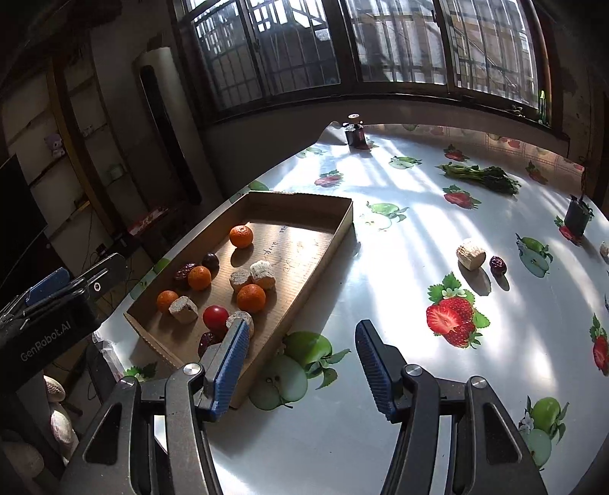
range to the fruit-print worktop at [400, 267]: 26.1 centimetres
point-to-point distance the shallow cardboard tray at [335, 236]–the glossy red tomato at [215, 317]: 16.5 centimetres
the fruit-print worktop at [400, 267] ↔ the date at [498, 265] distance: 13.0 centimetres
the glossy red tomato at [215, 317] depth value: 22.8 centimetres
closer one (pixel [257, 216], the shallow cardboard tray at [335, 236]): the shallow cardboard tray at [335, 236]
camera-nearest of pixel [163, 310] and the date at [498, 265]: the date at [498, 265]
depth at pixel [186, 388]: 6.5 centimetres
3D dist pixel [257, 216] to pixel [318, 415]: 33.5 centimetres
